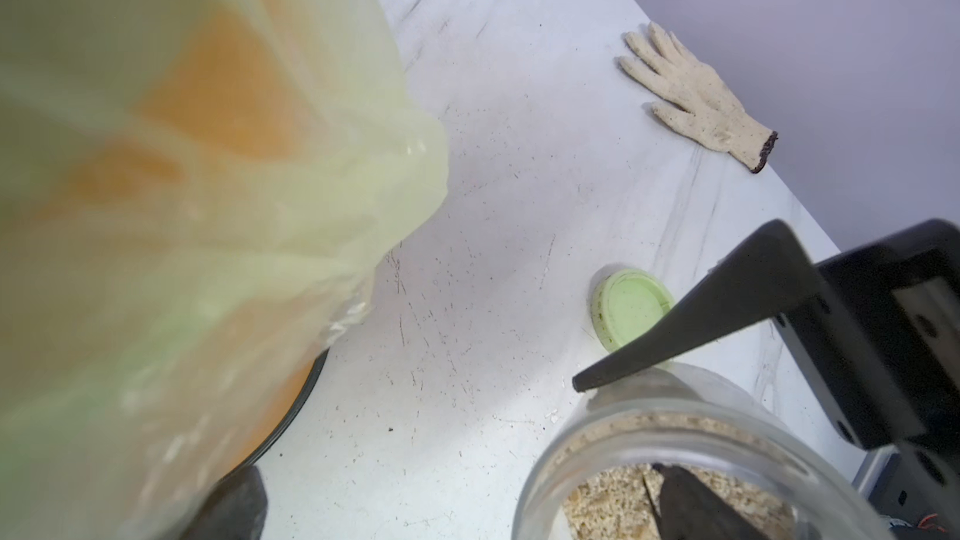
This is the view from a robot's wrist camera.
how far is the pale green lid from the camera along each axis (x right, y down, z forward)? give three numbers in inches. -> (5.6, 1.1, 13.6)
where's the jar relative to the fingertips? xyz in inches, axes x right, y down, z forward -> (2.2, -0.5, 0.4)
